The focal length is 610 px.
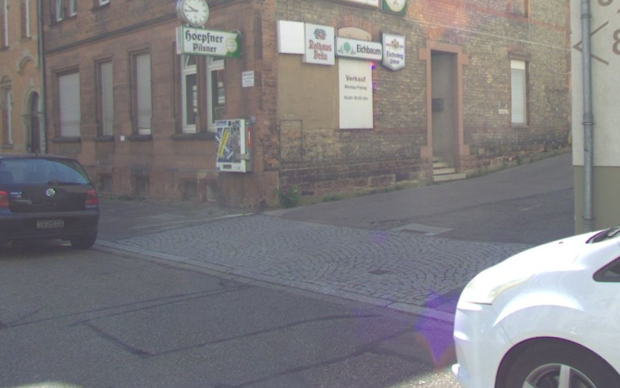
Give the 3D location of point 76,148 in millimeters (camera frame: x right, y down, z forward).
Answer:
(-6852, -1328, 18769)

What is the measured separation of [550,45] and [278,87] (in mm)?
11891

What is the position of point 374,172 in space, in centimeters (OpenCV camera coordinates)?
(155, -51, 1433)

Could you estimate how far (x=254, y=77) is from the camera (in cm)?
1201

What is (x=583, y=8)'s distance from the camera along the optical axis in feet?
22.9

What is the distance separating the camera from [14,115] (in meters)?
22.8

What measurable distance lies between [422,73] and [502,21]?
4341mm

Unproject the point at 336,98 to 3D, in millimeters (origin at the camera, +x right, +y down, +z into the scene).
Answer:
(592, -2065, 13399)

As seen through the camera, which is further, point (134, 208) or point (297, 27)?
point (134, 208)

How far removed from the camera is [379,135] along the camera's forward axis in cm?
1445

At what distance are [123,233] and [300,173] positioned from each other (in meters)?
3.67

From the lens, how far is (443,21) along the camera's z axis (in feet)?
52.0

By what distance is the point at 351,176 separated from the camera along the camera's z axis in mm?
13868

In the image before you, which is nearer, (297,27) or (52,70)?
(297,27)

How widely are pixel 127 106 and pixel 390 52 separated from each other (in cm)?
696

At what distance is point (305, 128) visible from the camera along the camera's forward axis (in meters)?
12.9

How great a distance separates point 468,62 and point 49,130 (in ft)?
43.8

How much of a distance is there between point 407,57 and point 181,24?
5487mm

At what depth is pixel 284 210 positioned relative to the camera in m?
12.5

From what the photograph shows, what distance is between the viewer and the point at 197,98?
1602cm

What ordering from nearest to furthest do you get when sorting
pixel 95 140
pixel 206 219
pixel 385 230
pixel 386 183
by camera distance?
pixel 385 230 < pixel 206 219 < pixel 386 183 < pixel 95 140

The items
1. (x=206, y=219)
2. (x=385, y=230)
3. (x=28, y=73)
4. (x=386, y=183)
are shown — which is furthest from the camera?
(x=28, y=73)

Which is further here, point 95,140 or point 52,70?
point 52,70
